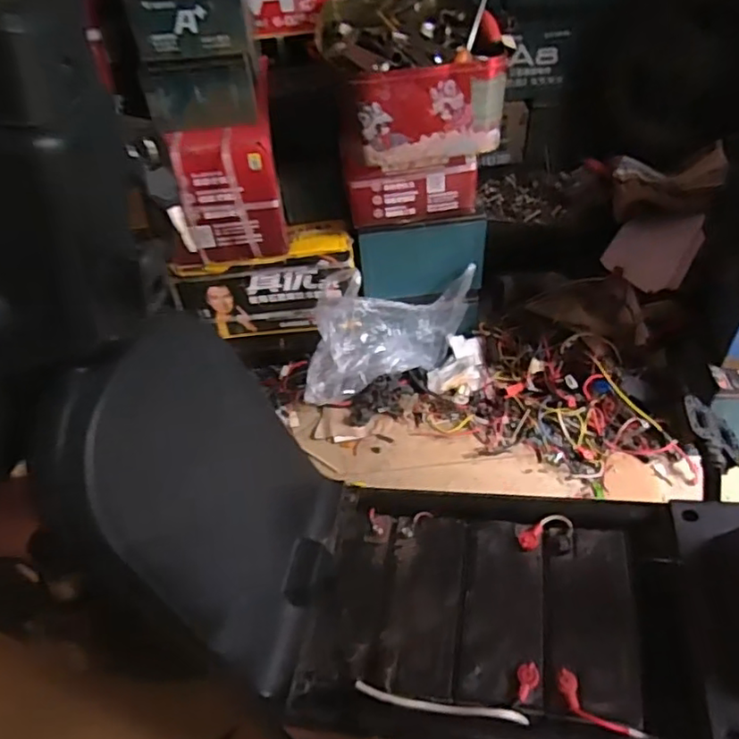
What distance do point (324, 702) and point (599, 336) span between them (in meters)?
0.825

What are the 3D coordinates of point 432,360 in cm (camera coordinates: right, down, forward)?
(12.7, -1.7, 119.9)

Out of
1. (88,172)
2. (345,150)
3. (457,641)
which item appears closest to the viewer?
(88,172)

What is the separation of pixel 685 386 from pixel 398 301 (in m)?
0.540

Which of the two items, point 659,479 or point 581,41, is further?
point 581,41

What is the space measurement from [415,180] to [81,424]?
2.383ft

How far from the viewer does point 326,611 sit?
0.562m

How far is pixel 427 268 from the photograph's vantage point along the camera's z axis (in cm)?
110.3

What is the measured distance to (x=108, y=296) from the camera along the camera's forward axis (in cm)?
36.0

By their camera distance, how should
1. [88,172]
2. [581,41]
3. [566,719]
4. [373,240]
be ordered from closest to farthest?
[88,172], [566,719], [373,240], [581,41]

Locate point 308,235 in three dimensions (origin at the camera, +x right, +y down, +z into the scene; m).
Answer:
(-0.105, -0.231, 1.060)

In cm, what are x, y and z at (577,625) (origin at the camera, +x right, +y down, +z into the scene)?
(18.5, 22.9, 51.8)

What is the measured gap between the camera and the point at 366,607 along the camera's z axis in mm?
564

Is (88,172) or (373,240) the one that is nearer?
(88,172)

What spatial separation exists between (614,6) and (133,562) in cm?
132.9

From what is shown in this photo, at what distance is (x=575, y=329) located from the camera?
112.5 centimetres

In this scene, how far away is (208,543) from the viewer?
47.8 cm

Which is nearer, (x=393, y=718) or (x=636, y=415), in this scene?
(x=393, y=718)

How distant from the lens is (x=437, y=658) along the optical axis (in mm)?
522

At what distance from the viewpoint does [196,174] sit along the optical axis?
3.028 ft

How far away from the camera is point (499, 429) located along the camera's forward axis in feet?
3.628

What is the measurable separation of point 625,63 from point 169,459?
1.261m

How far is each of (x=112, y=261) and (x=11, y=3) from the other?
5.06 inches
